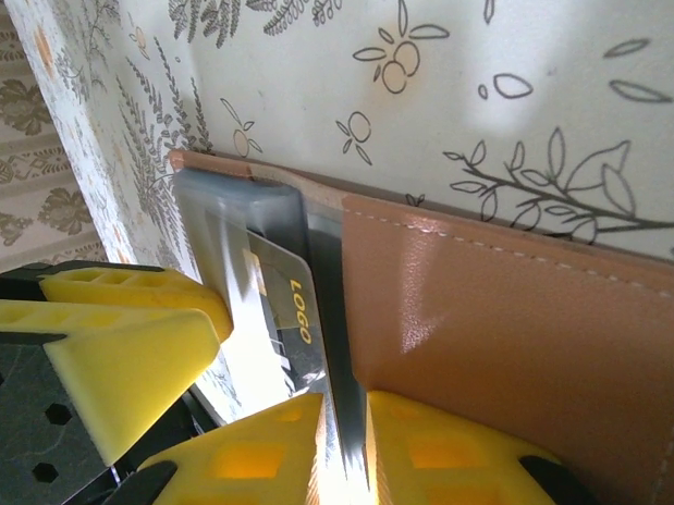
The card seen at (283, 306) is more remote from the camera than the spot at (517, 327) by 1.7in.
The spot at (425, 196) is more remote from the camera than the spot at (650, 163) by 1.1in.
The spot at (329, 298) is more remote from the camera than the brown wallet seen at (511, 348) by 1.4in.
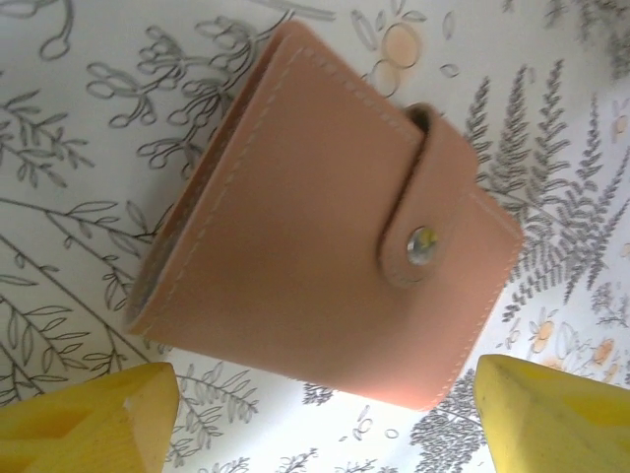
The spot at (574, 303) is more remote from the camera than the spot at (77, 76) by 4.7in.
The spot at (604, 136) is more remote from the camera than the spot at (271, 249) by 3.2in.
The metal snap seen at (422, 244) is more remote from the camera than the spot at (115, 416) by 1.2in.
